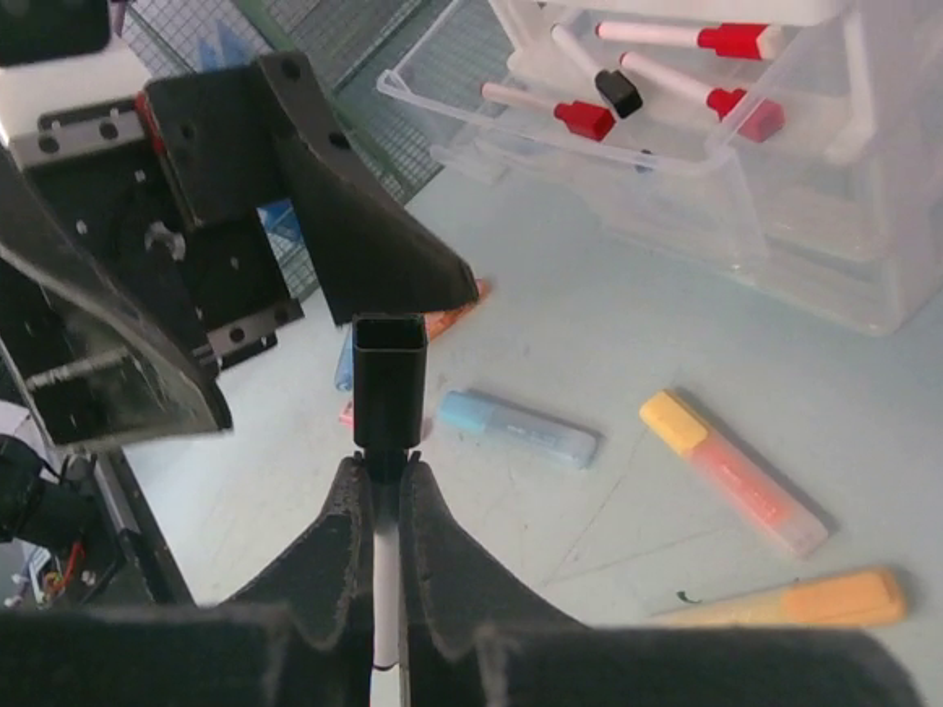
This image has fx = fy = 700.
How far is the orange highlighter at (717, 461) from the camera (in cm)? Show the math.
Physical span ~ 11.2 cm
Edge pixels: (649, 401), (814, 547)
Span in pixels = sqrt((814 - 649)**2 + (547 - 401)**2) = 220 px
Depth = focal length * physical span / span in pixels = 700 * 11.2 / 220 = 35.6 cm
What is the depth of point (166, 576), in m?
0.617
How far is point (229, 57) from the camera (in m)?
0.855
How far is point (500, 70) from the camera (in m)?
0.443
